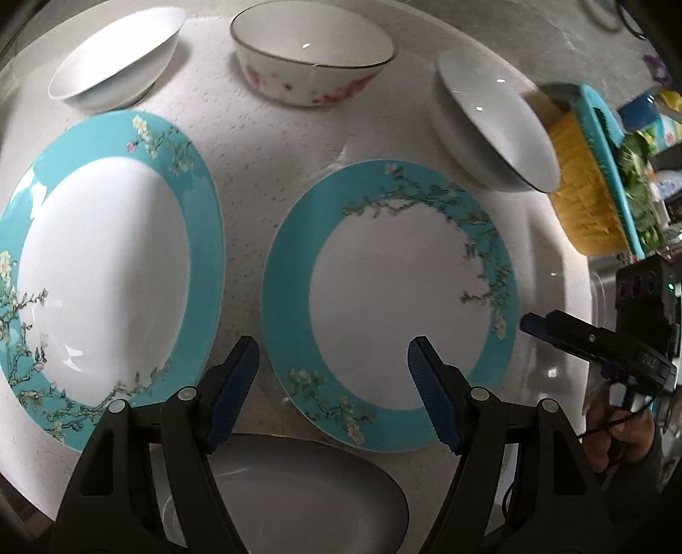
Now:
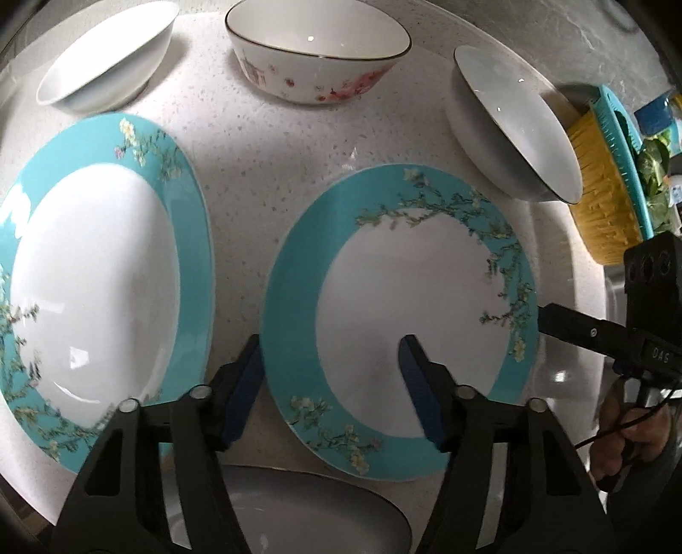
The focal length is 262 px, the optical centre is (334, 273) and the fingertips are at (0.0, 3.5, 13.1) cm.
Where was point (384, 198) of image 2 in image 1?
[367, 190]
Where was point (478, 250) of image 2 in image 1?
[456, 236]
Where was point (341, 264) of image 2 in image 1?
[331, 250]
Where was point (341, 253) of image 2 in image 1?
[330, 240]
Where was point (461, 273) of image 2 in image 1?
[440, 256]
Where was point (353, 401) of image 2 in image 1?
[347, 376]
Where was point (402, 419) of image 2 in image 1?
[395, 393]
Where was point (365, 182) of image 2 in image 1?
[351, 176]
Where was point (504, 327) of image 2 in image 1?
[485, 305]
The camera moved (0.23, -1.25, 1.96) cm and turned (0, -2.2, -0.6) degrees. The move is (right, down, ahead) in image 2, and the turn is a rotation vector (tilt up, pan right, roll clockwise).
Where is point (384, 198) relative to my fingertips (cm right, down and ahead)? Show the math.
Match in image 1: (367, 190)
Lens distortion: small
With the camera's turn undone = (367, 190) rotated by (0, 2.2, 0.6) degrees = (378, 190)
Disparity in y = 190 - 198 = -8 px, too small to triangulate
Depth by eye ~ 15.9 cm
Right of the camera ~ 3.2 cm
Down from the camera ~ -4.8 cm
From the fingertips = (right, down, depth) - fingertips = (3.2, -4.8, 15.9) - (0.0, 3.5, 13.1) = (3.2, -8.3, 2.8) cm
Between the fingers? no
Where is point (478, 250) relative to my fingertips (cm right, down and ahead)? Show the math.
Match in image 1: (456, 236)
Lens distortion: too large to triangulate
Depth by eye ~ 17.5 cm
Right of the camera ~ 10.8 cm
Down from the camera ~ -1.7 cm
From the fingertips = (right, down, depth) - fingertips = (10.8, -1.7, 17.5) - (0.0, 3.5, 13.1) = (10.8, -5.2, 4.4) cm
Between the fingers? no
